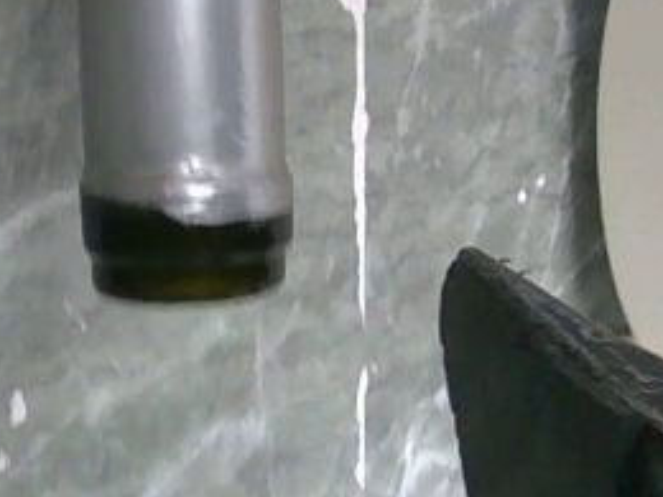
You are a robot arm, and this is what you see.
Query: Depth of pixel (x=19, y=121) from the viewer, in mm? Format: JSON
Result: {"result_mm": 217}
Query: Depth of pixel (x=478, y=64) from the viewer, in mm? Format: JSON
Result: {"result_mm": 319}
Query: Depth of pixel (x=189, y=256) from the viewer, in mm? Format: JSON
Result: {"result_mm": 140}
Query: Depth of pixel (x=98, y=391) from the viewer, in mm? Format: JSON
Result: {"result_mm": 236}
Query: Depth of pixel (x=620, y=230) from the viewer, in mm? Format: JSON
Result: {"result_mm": 335}
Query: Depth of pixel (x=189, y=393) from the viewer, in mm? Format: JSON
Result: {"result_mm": 254}
